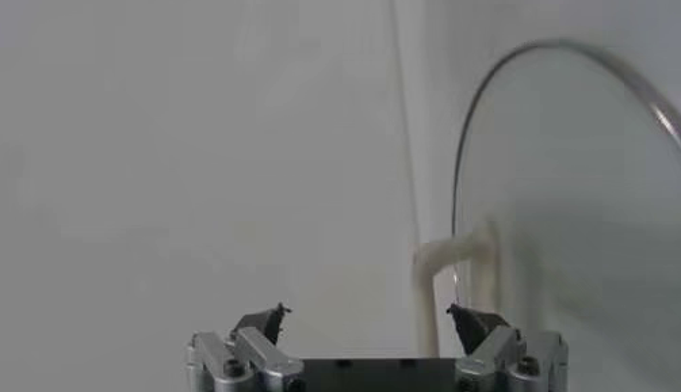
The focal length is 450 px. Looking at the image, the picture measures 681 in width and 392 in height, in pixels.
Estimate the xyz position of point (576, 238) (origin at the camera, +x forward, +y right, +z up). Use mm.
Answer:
(223, 119, -21)

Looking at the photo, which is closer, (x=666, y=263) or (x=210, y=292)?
(x=666, y=263)

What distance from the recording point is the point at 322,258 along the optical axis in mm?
575

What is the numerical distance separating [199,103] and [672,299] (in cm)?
52.1

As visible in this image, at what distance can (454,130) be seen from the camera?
15.53 inches

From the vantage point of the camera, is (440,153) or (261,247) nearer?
(440,153)

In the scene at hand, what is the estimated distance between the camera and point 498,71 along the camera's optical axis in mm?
293

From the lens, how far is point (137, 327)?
54.8 cm

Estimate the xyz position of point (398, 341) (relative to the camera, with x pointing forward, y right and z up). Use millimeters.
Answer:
(585, 77, -192)

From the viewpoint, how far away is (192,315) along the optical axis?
0.556m

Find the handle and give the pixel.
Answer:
(448, 251)

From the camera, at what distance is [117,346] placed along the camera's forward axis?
0.545m

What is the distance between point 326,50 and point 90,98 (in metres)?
0.296

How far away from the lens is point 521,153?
0.889 feet

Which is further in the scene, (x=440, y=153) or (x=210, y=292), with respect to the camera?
(x=210, y=292)

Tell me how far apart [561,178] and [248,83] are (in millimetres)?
429

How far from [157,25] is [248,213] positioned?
256mm

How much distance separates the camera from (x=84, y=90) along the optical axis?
1.792ft
